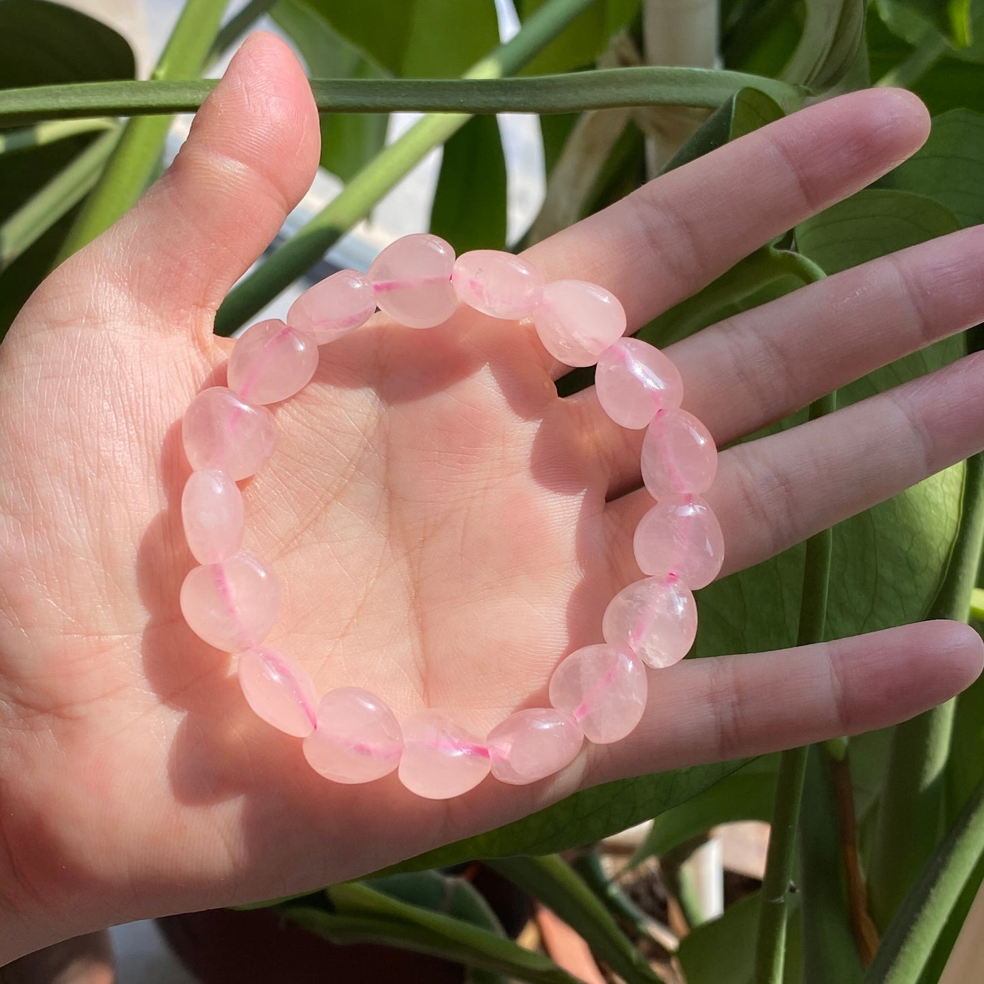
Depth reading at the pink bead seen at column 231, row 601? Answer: roughly 21.7 centimetres
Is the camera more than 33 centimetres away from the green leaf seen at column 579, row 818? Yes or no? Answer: no
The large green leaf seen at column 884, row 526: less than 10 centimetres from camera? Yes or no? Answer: no
